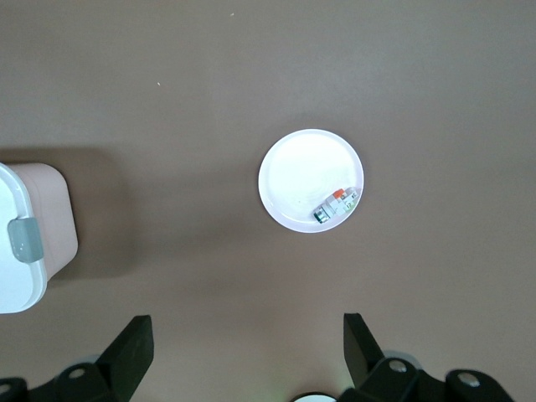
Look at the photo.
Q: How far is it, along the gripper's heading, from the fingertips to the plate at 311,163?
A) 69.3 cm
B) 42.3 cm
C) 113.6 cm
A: B
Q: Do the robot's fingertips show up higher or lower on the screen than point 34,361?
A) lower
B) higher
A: B
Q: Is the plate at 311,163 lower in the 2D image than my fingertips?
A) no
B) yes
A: A
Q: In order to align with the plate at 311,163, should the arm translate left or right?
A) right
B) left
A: A
